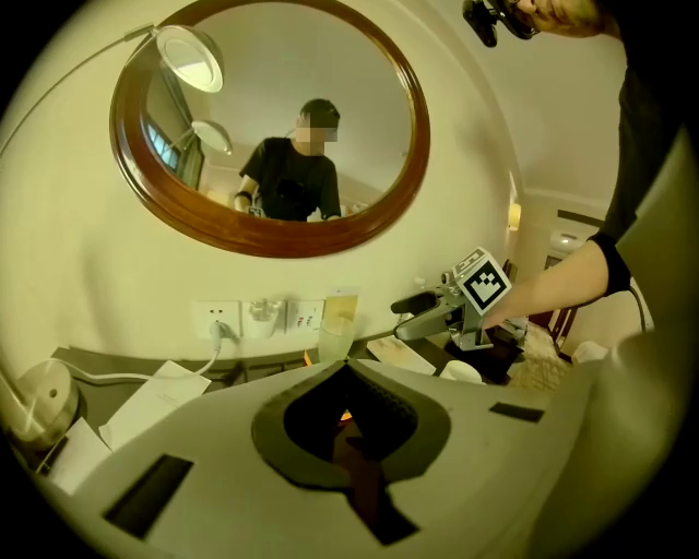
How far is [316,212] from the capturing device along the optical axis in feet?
1.054

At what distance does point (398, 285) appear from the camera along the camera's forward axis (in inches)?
21.36

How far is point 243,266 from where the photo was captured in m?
0.291

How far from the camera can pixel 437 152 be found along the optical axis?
47.7 cm

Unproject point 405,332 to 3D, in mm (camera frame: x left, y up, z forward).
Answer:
(-92, -82, 231)

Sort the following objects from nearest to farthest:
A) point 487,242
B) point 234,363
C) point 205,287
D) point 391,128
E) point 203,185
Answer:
point 203,185
point 205,287
point 234,363
point 391,128
point 487,242

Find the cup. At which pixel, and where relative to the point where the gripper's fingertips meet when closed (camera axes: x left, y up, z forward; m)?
(335, 339), offset (0.024, -0.070, 0.208)

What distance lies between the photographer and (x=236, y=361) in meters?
0.318

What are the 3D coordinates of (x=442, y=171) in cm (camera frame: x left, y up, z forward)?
(-38.3, 41.1, 51.8)

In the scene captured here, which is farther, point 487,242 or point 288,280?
point 487,242

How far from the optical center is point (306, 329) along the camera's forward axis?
399mm

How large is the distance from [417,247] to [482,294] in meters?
0.385

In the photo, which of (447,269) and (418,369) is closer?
(418,369)

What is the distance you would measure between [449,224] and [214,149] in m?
0.808

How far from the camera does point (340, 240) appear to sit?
1.162ft

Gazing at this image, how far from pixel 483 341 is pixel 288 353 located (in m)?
0.427

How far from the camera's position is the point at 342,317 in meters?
0.453

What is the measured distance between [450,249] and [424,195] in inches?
12.97
